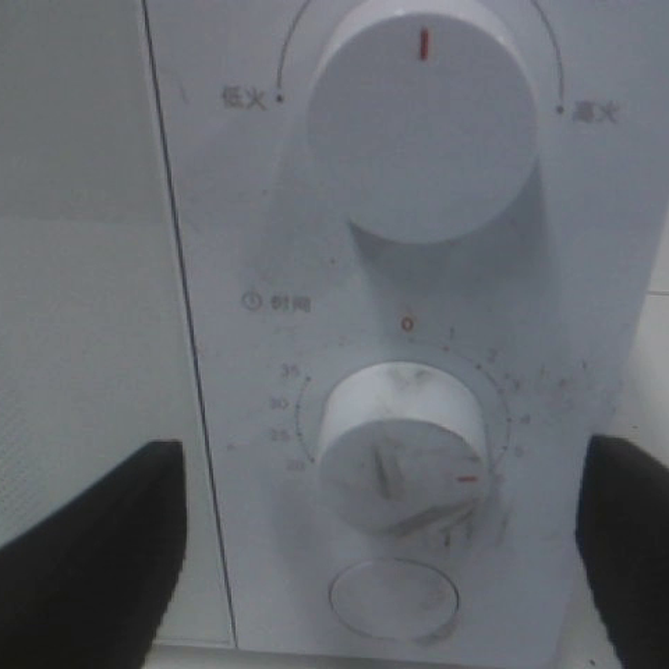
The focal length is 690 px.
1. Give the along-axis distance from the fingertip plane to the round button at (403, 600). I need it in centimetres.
approx. 4.9 cm
